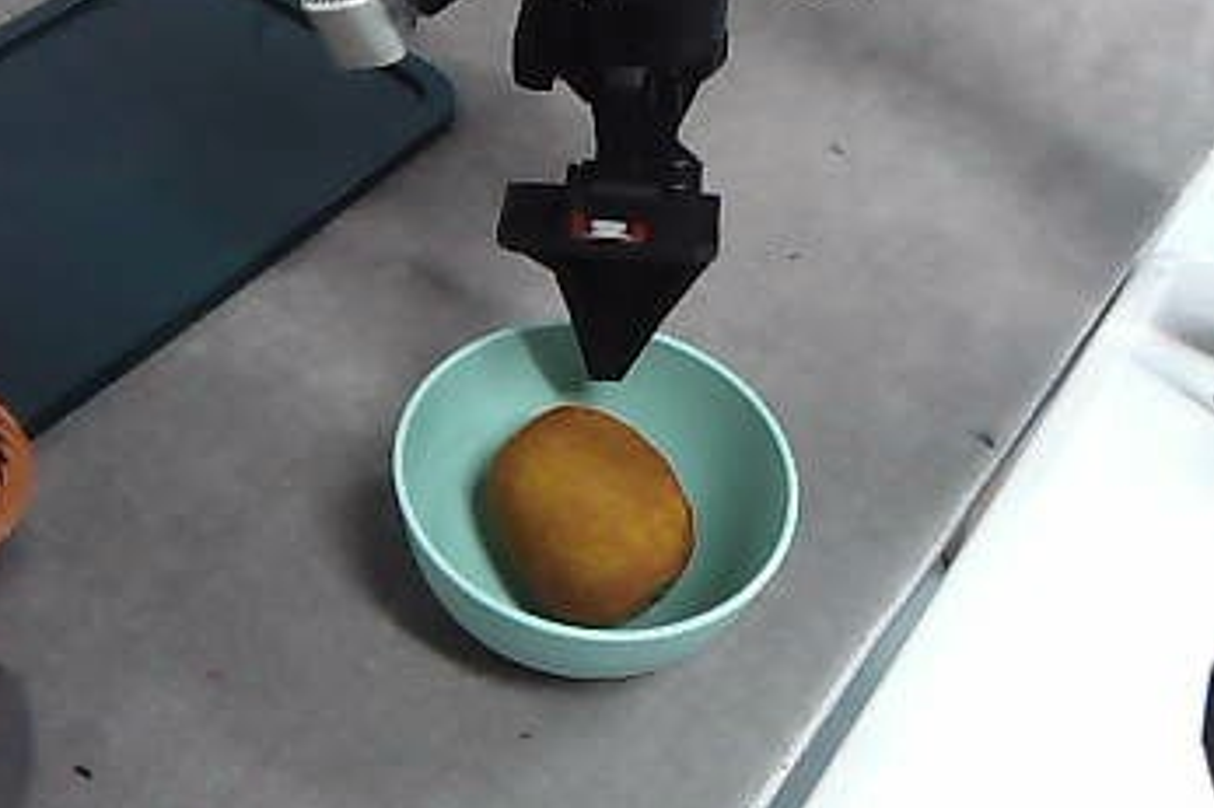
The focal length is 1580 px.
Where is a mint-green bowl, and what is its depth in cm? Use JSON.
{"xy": [725, 449], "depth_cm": 49.8}
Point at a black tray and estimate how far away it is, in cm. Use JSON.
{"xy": [57, 194], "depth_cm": 58.0}
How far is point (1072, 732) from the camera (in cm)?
48.5
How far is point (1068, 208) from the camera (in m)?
0.664
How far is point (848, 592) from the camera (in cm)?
51.2
